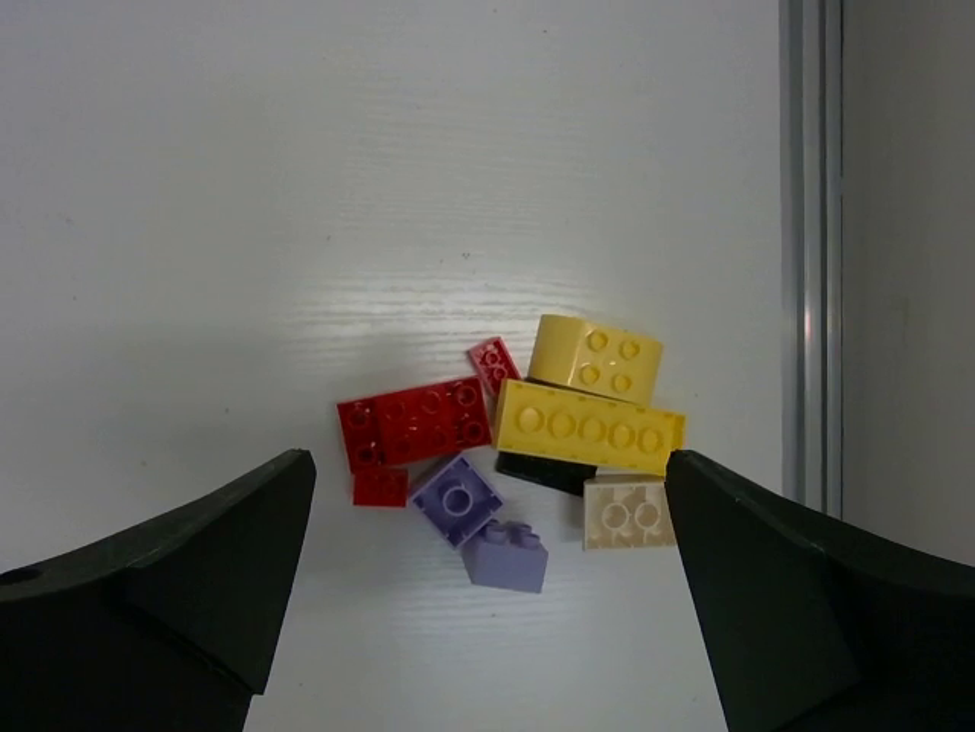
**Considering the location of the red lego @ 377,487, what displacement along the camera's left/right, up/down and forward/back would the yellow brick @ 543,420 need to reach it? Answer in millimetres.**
left: 74, down: 30, back: 2

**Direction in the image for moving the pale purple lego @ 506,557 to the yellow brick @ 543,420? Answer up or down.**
up

